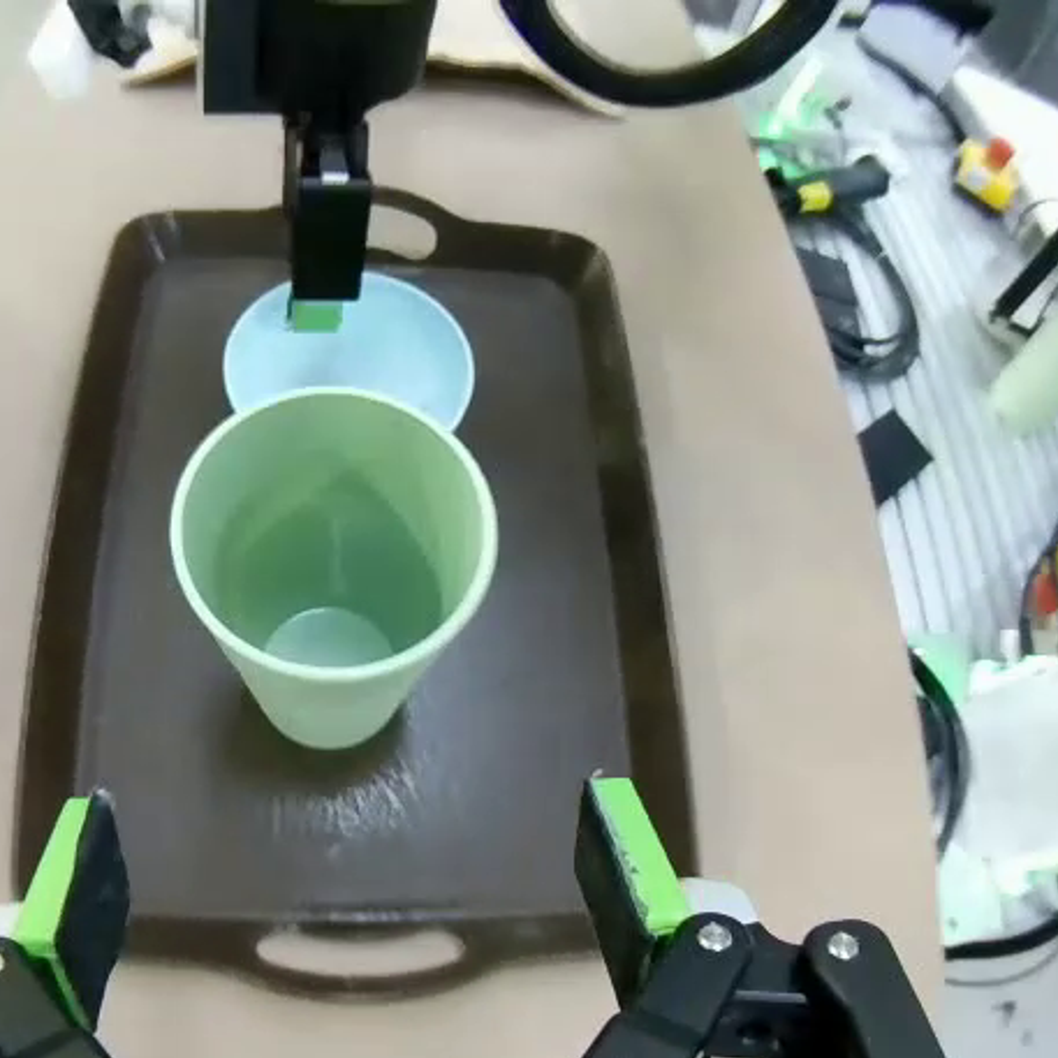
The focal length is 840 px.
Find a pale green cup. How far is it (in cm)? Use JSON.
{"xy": [336, 522], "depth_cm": 30.2}
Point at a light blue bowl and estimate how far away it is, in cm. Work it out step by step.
Location: (403, 348)
Endpoints: (229, 335), (472, 357)
Span in the image = sqrt((472 - 229)^2 + (357 - 335)^2) = 244 px
Actual span: about 11.3 cm
Depth = focal length * actual span / span in the image = 840 * 11.3 / 244 = 38.9 cm
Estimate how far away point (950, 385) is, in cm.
69.4
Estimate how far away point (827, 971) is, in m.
0.083
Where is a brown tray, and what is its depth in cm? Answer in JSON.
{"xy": [438, 827], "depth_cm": 35.1}
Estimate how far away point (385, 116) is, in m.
0.533
